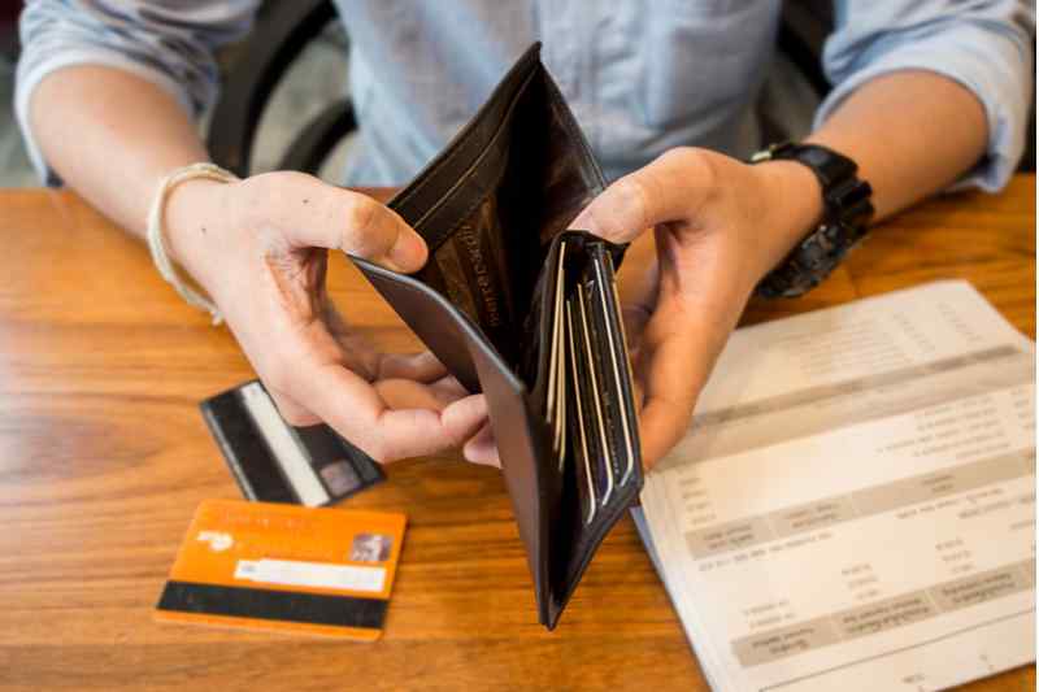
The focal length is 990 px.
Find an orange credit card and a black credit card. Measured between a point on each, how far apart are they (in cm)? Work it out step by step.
Orange credit card: pixel (286, 568), depth ≈ 34.1 cm
Black credit card: pixel (283, 452), depth ≈ 37.3 cm
Offset in the image plane ≈ 3.7 cm
Depth offset = 37.3 − 34.1 = 3.2 cm
Straight-line distance = √(offset in the image plane² + depth offset²) = √(3.7² + 3.2²) = 4.9 cm
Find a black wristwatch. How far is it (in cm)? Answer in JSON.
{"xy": [831, 226], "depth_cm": 41.9}
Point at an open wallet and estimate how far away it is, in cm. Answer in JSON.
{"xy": [531, 320], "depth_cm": 30.5}
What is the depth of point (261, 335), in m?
0.35
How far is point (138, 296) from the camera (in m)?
0.42
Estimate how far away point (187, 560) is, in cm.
34.1
